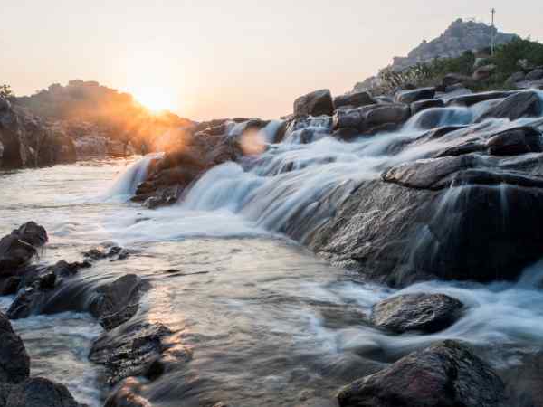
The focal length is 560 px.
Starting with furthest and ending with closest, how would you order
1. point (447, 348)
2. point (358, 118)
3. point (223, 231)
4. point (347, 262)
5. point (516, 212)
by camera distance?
point (358, 118), point (223, 231), point (347, 262), point (516, 212), point (447, 348)

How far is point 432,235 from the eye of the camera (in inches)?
306

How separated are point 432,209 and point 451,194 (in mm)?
327

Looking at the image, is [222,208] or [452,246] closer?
[452,246]

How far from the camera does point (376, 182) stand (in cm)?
1022

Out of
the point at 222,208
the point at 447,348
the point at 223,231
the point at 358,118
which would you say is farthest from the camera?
the point at 358,118

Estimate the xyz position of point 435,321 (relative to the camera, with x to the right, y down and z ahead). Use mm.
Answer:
(1693, 1219, 5869)

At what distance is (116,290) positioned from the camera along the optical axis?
7.38 m

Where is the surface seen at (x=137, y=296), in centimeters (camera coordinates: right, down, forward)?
(-175, 121, 724)

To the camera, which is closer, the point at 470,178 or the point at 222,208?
the point at 470,178

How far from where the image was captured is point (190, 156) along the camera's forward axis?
20.6m

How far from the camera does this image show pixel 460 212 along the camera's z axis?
7618 mm

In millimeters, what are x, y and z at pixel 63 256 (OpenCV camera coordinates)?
(-3839, 979, 10209)

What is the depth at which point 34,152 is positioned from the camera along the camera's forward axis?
183 ft

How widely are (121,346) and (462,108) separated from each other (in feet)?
52.1

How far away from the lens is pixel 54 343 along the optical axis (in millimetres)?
6069

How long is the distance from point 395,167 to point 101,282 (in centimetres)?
536

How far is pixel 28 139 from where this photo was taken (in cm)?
5554

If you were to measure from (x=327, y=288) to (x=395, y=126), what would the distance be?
510 inches

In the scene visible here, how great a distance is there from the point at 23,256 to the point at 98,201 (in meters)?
11.4

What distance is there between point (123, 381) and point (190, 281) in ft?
10.7

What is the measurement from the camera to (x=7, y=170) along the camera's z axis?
42186mm

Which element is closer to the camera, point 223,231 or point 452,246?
point 452,246
